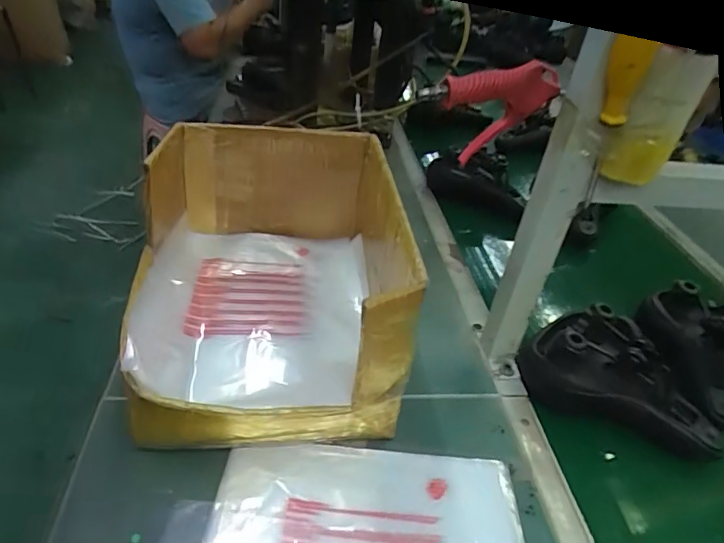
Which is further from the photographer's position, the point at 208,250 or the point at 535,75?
the point at 208,250

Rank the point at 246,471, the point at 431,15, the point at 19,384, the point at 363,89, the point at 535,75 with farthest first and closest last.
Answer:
the point at 19,384
the point at 363,89
the point at 431,15
the point at 246,471
the point at 535,75

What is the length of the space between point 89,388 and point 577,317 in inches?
51.32

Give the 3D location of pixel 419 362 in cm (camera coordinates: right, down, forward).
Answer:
(8.2, 12.9, 72.5)

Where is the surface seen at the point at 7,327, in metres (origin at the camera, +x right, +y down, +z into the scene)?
(-1.083, 0.172, 1.563)

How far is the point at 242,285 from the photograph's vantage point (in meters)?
0.777

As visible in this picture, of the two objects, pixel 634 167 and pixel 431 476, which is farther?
pixel 431 476

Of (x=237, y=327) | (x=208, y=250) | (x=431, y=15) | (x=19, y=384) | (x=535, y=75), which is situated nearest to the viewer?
(x=535, y=75)

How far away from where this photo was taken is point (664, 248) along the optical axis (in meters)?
1.023

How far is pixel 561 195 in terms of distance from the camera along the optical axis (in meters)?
0.555

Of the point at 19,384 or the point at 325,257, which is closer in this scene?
the point at 325,257

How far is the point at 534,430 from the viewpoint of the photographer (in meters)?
0.648

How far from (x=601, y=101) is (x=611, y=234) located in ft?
1.980

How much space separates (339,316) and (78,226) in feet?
4.837

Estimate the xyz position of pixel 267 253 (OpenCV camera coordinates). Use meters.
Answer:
(-0.152, -0.029, 0.824)

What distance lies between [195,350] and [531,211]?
44.3cm

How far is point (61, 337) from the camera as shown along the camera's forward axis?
1542 millimetres

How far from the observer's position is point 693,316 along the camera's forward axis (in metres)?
0.750

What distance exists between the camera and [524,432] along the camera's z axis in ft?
2.099

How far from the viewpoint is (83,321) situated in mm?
1575

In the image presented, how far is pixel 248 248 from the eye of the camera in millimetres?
828

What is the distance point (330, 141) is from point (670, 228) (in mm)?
680

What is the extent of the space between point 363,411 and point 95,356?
1219 mm
